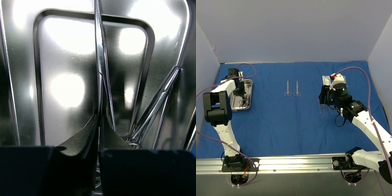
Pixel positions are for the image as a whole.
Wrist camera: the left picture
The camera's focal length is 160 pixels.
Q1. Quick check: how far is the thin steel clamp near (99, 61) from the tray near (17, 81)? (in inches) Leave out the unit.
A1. 2.9

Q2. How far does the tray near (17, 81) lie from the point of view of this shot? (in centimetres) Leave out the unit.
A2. 14.3

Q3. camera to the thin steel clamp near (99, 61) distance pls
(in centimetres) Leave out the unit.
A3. 13.1

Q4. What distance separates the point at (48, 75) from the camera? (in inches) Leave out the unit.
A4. 5.5

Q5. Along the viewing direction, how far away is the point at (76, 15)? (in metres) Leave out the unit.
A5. 0.120

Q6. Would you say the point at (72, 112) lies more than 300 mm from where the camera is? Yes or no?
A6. no

